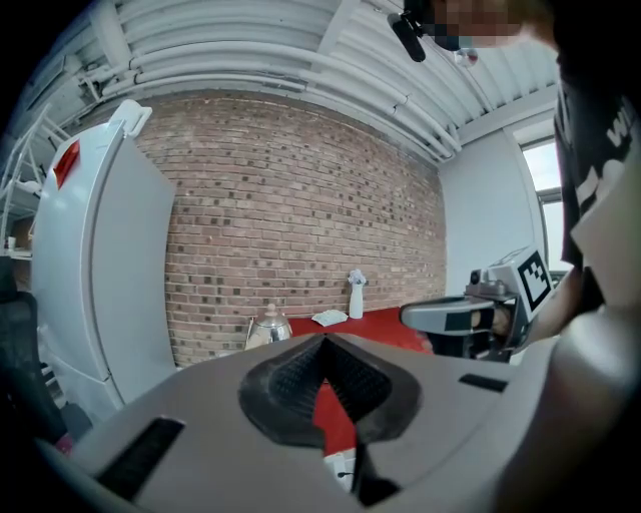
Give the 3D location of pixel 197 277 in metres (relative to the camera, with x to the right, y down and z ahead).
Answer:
(-0.745, 0.114, 0.742)

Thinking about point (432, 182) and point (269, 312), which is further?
point (432, 182)

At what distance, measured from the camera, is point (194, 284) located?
0.73 meters

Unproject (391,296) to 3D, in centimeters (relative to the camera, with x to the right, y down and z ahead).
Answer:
(60.3, 33.9, 125.0)

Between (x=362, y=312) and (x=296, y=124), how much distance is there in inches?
60.78

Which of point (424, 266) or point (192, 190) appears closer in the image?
point (192, 190)

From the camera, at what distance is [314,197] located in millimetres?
1020

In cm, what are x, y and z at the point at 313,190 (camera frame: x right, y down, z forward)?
(-6.5, -47.9, 101.9)

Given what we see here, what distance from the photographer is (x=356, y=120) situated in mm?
1202

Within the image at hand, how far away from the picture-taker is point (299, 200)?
981 millimetres

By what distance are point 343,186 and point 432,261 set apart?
51.37 inches

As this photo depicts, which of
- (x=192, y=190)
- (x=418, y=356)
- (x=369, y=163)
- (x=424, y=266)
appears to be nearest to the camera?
(x=418, y=356)

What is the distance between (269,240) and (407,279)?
1255 millimetres

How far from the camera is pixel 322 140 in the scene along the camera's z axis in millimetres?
1056

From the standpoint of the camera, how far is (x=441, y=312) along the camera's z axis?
0.420 ft

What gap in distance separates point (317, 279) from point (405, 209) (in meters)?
1.11

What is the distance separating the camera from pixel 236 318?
0.82 m

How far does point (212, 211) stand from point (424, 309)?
1.06m

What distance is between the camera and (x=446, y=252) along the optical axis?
1649 millimetres

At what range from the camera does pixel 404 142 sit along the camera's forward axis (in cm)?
141.1

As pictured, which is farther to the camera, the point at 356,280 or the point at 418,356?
the point at 356,280

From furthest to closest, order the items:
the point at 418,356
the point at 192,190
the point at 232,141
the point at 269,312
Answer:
1. the point at 232,141
2. the point at 192,190
3. the point at 269,312
4. the point at 418,356

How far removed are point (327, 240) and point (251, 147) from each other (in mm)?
860
